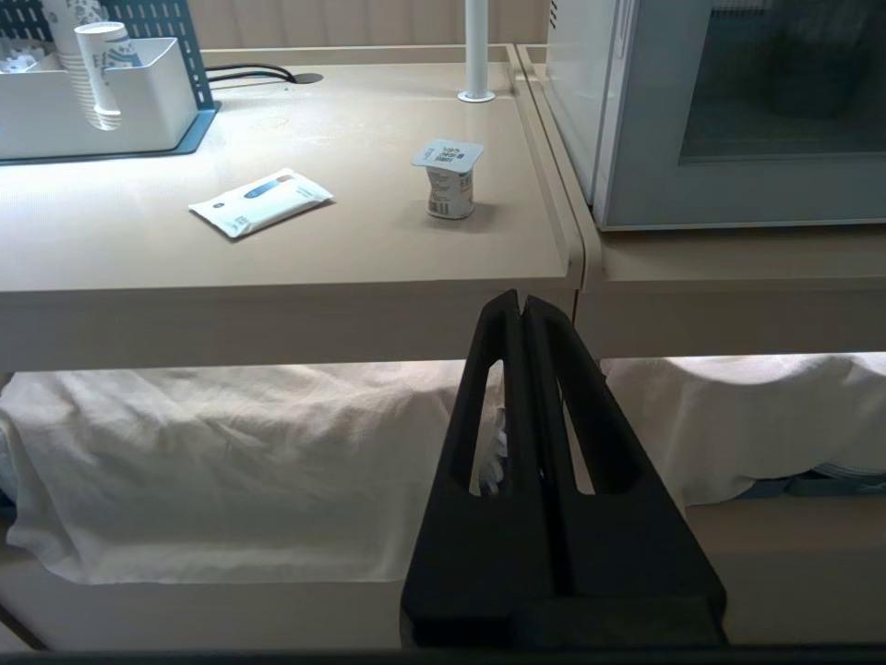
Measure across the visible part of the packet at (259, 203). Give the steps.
True span ≈ 12.0 cm
Edges: (210, 223), (314, 182)
Span in pixels = √((314 - 210)² + (223 - 182)²) = 112 px
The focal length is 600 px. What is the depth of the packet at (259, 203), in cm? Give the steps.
Distance = focal length × true span / span in pixels = 600 × 12.0 / 112 = 64.3 cm
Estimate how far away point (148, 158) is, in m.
0.749
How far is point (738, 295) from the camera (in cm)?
55.7
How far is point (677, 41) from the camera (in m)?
0.479
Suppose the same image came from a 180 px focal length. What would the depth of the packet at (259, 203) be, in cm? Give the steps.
Distance = focal length × true span / span in pixels = 180 × 12.0 / 112 = 19.3 cm
